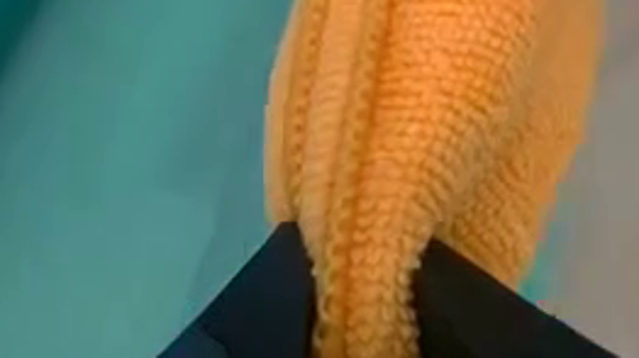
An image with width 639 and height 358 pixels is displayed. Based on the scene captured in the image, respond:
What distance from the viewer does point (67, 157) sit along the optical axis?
233 millimetres

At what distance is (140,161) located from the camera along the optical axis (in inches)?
9.14

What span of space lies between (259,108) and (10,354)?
0.322ft

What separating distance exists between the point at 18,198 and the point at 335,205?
0.544 feet

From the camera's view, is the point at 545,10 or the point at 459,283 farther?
the point at 545,10

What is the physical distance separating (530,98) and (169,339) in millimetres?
133

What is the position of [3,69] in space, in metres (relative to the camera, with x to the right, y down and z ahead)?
(-0.099, -0.034, 0.240)

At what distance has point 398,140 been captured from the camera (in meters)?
0.094

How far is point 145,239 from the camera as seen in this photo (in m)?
0.223

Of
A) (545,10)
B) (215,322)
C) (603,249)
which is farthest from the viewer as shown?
(603,249)

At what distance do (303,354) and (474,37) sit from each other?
0.048 meters

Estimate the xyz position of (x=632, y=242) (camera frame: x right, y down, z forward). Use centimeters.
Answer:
(8.2, 1.6, 21.5)

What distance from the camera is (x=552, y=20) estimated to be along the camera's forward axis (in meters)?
0.115

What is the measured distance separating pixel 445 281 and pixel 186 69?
6.76 inches

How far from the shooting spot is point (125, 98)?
240 mm

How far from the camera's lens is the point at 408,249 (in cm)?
9.3

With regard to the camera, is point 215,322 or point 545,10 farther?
point 545,10

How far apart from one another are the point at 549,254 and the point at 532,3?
12.2 cm

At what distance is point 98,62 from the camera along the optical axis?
0.244m

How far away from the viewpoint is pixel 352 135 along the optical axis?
9.2 cm

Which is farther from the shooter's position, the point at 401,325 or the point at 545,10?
the point at 545,10

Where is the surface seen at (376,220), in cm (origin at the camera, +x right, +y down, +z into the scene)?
(0.6, 0.5, 9.0)

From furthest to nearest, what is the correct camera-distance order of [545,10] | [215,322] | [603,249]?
[603,249]
[545,10]
[215,322]
